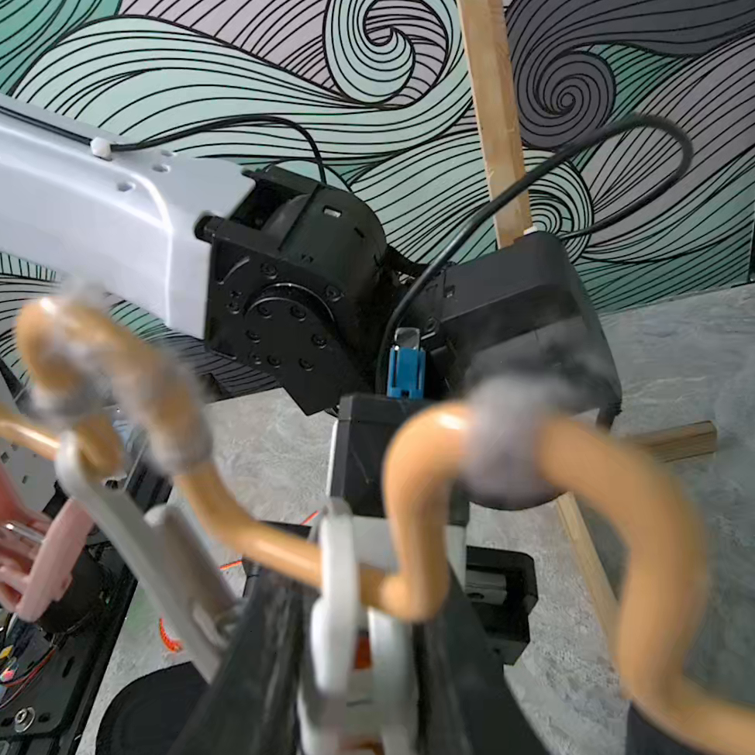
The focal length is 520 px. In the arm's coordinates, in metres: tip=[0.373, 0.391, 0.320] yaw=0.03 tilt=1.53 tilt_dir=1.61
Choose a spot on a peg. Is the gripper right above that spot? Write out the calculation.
Peg: at (336, 581)
Going straight down, the gripper lands at: (350, 613)
Offset right in the picture ≈ 0.003 m
Offset up in the picture ≈ -0.005 m (measured parallel to the ground, though from here the point appears above the landing spot)
Picture right, in the arm's axes = (cos(yaw), sin(yaw)) = (cos(0.03), sin(0.03)) = (1.000, 0.030)
Picture up, in the arm's axes = (-sin(yaw), cos(yaw)) = (-0.030, 1.000)
Move = offset right · picture right + offset up · picture up = 0.003 · (1.000, 0.030) + (-0.005) · (-0.030, 1.000) = (0.003, -0.005) m
Target = tip + move = (0.373, 0.391) + (0.003, -0.005) = (0.376, 0.386) m
Distance to move = √(0.003² + (-0.005)²) = 0.006 m
Lined up (within 0.02 m)? 0.006 < 0.02, so yes
